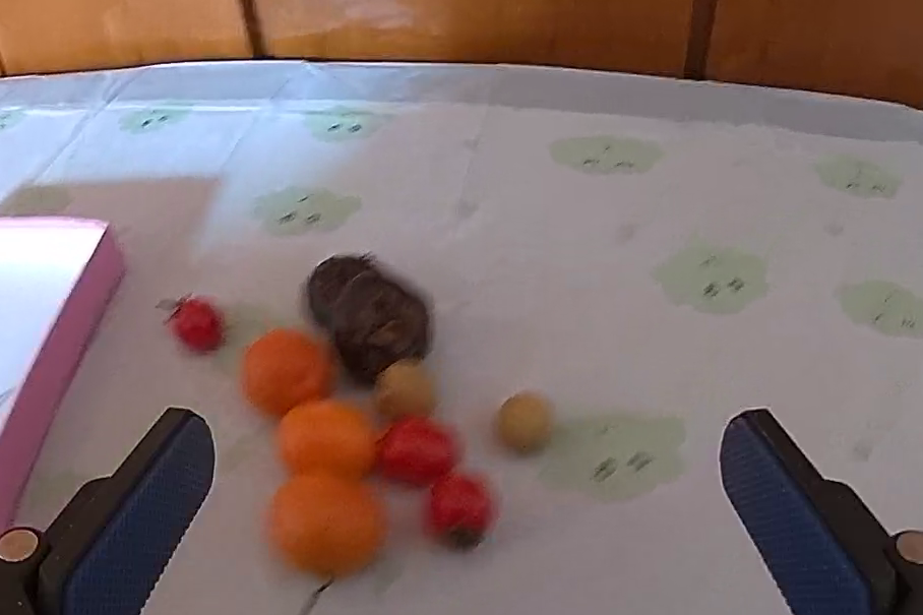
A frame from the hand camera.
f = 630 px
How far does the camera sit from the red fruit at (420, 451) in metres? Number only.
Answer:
0.226
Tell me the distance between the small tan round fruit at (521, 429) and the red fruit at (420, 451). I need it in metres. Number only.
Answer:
0.042
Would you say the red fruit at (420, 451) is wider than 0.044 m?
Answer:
no
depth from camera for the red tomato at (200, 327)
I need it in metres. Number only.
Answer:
0.278
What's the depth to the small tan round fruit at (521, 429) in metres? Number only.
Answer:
0.239
